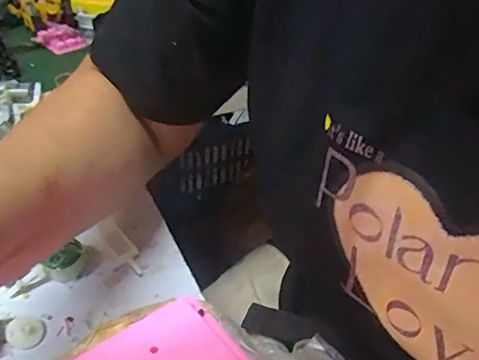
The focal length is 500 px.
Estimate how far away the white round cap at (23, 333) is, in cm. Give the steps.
Opposite edges: (5, 333), (46, 333)
Actual size: about 2.8 cm
Size in pixels = 46 - 5 = 41 px
Depth = focal length * actual size / size in pixels = 500 * 2.8 / 41 = 34.1 cm
